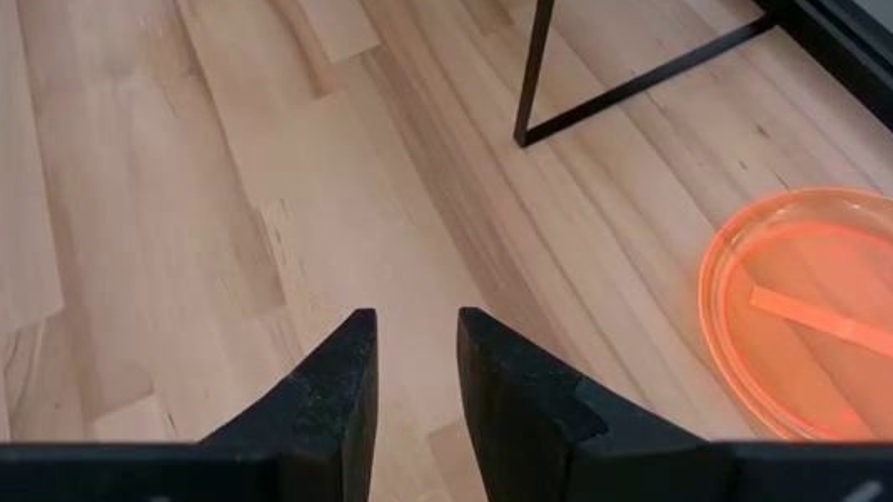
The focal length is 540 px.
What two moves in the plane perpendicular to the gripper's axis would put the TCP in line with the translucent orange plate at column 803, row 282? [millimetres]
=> You'd move 235 millimeters to the right and 76 millimeters down.
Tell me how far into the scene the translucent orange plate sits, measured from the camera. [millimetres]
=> It's roughly 304 millimeters from the lens.
